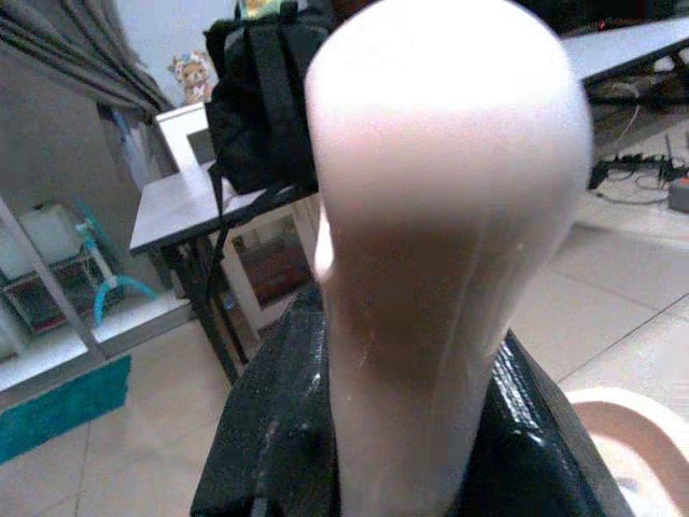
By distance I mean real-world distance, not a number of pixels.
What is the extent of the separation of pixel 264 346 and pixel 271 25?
2.264 ft

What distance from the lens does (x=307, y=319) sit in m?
0.070

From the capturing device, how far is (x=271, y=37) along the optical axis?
0.647 meters

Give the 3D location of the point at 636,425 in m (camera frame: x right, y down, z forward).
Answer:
(0.324, 0.185, 0.482)

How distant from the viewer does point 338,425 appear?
2.35 inches

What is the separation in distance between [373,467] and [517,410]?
21 mm

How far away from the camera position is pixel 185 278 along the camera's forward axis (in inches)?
32.19

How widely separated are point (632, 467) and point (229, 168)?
2.398 feet

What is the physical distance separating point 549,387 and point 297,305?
0.133 feet

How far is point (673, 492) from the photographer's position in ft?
1.501

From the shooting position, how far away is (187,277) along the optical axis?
2.682 feet

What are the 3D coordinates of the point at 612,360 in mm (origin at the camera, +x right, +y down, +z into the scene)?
(612, 232, 994)

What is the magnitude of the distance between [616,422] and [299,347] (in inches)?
22.36

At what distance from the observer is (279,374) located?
62 millimetres

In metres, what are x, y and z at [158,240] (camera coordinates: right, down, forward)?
(-0.311, -0.030, 0.739)

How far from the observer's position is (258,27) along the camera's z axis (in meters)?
0.649

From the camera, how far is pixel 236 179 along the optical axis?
2.626 ft
